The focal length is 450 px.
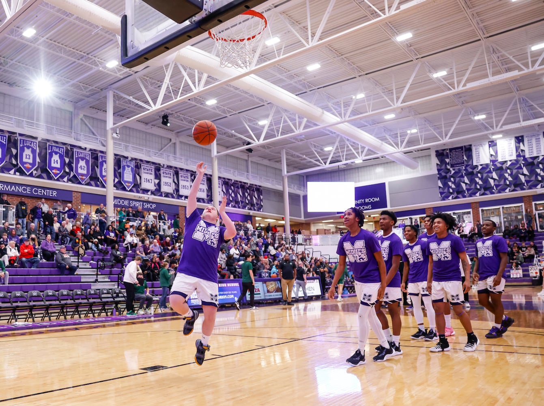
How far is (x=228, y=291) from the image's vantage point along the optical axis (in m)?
15.6

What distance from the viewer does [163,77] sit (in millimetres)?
20359

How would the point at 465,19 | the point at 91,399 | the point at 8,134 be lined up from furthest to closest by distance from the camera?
the point at 8,134 → the point at 465,19 → the point at 91,399

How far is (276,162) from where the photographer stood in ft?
118

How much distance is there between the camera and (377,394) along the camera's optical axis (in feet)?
12.1

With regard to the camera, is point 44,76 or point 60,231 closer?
point 60,231

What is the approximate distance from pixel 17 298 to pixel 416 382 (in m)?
11.5

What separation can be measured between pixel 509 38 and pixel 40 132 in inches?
815

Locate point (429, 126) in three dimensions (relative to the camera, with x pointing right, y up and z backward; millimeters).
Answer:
(9252, 4460, -26312)

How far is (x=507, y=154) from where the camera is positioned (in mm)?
29578

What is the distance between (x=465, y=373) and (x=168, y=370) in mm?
3042

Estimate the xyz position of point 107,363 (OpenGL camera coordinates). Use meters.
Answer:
(-1.95, -1.90, -5.32)

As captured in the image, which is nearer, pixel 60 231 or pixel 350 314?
pixel 350 314

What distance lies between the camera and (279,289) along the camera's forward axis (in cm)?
1784

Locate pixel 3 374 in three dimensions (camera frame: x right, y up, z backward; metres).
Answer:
(-2.81, -1.80, -4.70)

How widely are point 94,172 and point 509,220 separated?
86.4 feet

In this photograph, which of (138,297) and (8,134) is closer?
(138,297)

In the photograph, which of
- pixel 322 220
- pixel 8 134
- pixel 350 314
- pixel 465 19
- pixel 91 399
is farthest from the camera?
pixel 322 220

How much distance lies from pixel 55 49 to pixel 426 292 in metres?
17.3

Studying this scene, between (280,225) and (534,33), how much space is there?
24868 millimetres

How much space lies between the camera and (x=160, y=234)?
2092 centimetres

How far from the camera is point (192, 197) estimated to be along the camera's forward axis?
16.6ft

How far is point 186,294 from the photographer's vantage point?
4773 millimetres
